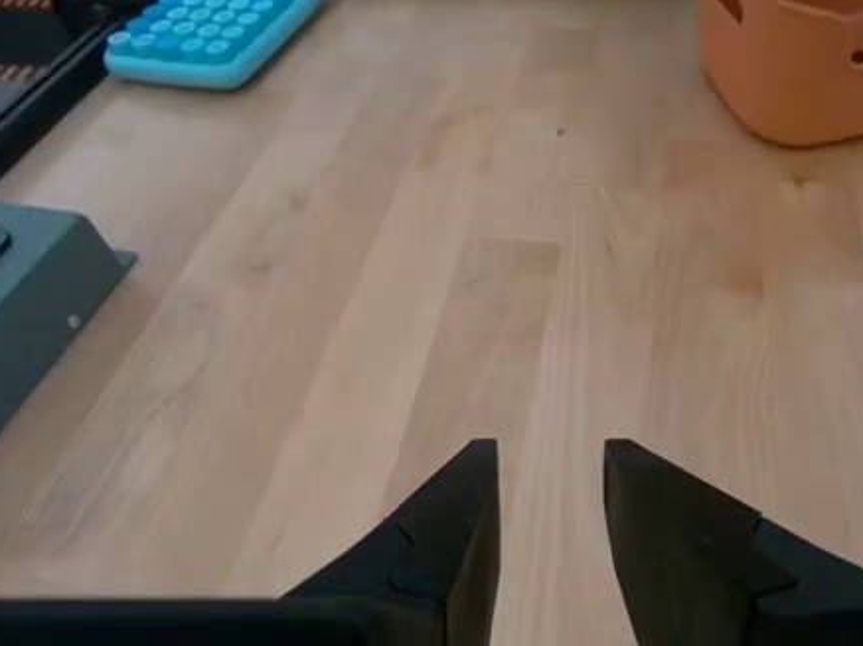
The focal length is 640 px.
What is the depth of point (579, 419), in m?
0.251
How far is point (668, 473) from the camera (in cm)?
9.1
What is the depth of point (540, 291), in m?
0.293
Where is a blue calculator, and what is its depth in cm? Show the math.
Pixel: (202, 40)
Edge pixels: (107, 43), (285, 43)
Size in the image = 285 - 107 = 178 px
True size ≈ 11.6 cm
Distance from the camera = focal length · true size / size in the image = 640 · 11.6 / 178 = 41.7 cm
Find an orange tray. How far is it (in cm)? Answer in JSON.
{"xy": [834, 68], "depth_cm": 29.3}
